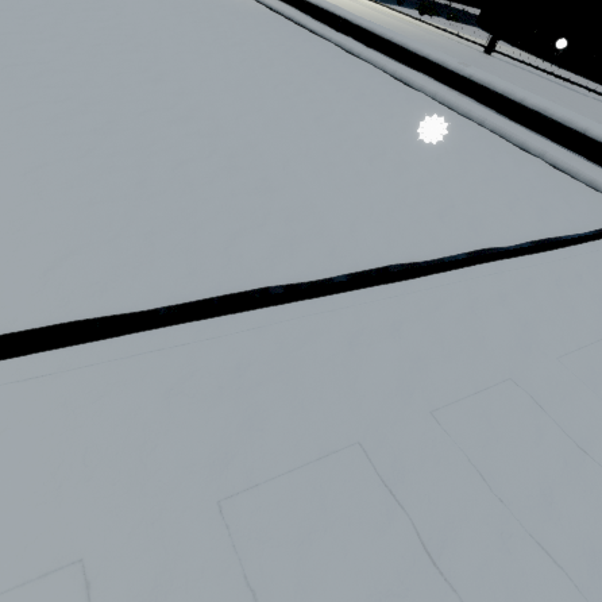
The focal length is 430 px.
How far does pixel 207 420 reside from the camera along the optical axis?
3.75 ft

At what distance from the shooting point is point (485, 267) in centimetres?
215

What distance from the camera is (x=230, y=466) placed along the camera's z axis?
1063mm

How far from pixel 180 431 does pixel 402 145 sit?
2.76 meters

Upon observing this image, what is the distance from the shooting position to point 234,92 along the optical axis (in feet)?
10.2

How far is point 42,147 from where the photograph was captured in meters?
1.83

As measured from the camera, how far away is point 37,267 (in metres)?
1.31

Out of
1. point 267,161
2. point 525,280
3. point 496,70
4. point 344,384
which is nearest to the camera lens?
point 344,384

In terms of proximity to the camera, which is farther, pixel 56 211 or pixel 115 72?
pixel 115 72

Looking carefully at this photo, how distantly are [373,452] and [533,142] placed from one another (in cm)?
367

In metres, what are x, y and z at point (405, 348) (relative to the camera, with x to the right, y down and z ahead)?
(0.35, 0.16, 1.56)

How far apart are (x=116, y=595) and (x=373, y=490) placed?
62 centimetres

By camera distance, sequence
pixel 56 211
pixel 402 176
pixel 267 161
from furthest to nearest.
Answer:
pixel 402 176
pixel 267 161
pixel 56 211

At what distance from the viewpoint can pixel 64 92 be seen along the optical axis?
2.33 m

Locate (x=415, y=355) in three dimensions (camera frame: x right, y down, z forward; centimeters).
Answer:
(38, 18, 155)

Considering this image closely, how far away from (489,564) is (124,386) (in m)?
0.98

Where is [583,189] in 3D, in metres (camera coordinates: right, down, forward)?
(2.12, -0.86, 3.48)

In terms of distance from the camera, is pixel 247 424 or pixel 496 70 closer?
pixel 247 424

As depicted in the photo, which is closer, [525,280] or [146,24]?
[525,280]

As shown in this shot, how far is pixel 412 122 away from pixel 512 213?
1.41 meters

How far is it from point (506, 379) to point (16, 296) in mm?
1624

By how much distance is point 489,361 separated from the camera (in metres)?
1.66

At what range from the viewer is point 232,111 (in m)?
2.77
